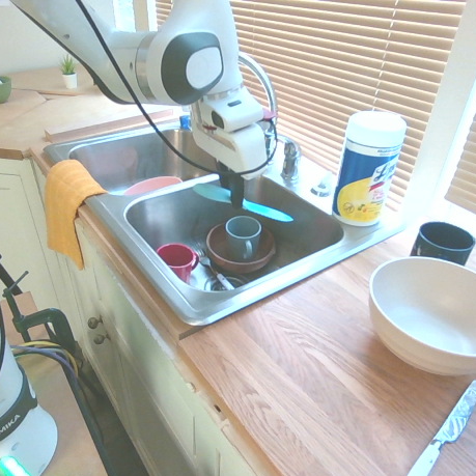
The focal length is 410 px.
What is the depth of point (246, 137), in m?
0.593
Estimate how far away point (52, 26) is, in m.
0.472
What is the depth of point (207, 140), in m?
0.712
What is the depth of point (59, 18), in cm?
46.9
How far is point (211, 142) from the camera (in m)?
0.703
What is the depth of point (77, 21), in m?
0.493
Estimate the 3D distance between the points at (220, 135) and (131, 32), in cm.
19.8
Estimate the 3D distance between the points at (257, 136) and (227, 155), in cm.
7.6
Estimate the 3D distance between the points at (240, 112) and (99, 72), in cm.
20.0
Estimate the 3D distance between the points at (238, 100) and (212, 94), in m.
0.039
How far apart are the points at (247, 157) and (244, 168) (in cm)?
2.5
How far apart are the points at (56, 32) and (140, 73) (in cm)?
10.5
